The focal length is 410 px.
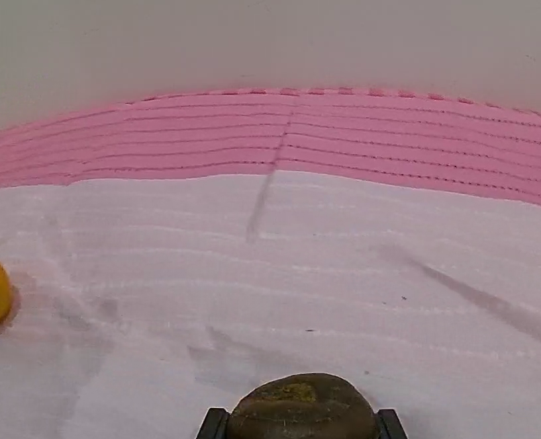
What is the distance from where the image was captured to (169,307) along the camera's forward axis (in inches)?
6.44

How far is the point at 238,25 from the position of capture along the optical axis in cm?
33.1

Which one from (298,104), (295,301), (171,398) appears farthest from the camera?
(298,104)

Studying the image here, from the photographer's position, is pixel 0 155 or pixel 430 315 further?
pixel 0 155

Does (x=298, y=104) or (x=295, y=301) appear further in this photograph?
(x=298, y=104)

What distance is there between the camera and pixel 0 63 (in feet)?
1.182

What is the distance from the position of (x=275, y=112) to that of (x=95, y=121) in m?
0.170

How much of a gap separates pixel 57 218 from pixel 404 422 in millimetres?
224

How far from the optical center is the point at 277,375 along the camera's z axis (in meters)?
0.132

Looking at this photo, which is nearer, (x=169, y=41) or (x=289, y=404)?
(x=289, y=404)

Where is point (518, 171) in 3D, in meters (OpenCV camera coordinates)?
(0.165, -0.041, 0.240)

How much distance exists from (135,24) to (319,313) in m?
0.323

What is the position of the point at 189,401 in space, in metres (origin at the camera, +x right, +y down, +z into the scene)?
(-0.029, 0.061, 0.127)

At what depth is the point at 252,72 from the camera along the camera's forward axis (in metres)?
0.355

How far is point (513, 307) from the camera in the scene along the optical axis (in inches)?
5.76

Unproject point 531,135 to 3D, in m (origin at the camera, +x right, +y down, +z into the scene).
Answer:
(0.205, -0.080, 0.278)

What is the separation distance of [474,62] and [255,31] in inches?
7.48

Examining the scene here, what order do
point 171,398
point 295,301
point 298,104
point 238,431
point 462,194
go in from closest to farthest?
1. point 238,431
2. point 171,398
3. point 295,301
4. point 462,194
5. point 298,104

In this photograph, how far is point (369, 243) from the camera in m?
0.185

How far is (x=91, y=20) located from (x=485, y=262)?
1.260 feet

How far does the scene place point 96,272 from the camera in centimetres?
18.6

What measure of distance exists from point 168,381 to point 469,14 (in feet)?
1.147

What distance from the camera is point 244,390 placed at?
12.9 centimetres
